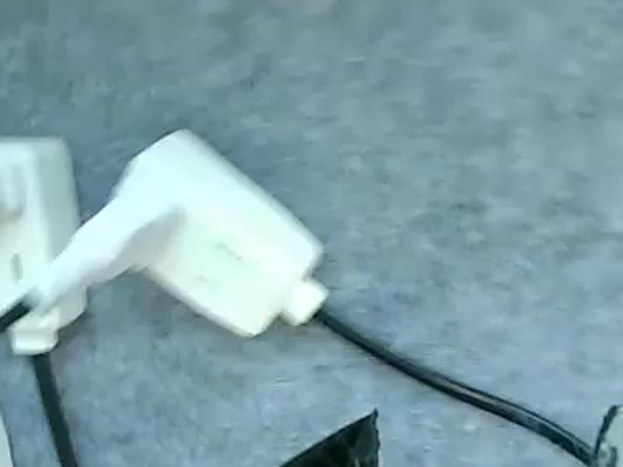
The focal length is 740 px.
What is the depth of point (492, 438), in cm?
21.5
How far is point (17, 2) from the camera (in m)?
0.182
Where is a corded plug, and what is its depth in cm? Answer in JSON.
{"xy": [189, 222], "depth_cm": 17.8}
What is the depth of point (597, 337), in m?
0.203
